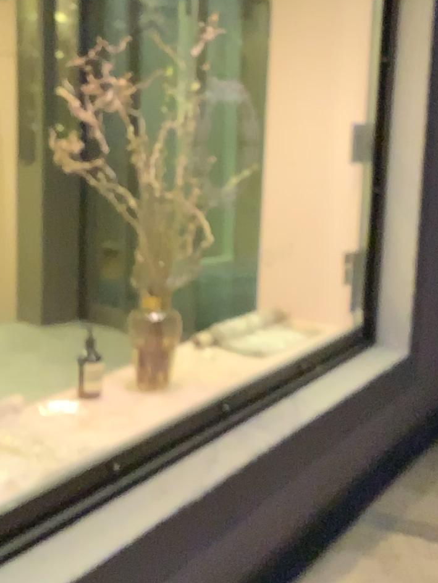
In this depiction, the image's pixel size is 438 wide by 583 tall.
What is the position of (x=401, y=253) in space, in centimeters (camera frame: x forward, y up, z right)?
(369, 14, 68)

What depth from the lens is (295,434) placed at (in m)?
2.98

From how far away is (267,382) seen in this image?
120 inches

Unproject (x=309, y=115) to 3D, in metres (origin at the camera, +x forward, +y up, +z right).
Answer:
(3.76, 0.67, 0.34)

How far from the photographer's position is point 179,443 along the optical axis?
260cm

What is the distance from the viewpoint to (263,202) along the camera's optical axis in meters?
3.88

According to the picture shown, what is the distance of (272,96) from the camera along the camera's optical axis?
12.4 ft

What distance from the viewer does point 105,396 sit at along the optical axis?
279 cm

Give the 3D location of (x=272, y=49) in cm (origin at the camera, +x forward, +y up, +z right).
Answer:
(379, 93, 20)

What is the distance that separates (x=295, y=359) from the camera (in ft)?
10.7

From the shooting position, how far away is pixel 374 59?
359 centimetres

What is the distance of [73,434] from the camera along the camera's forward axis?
2500 millimetres
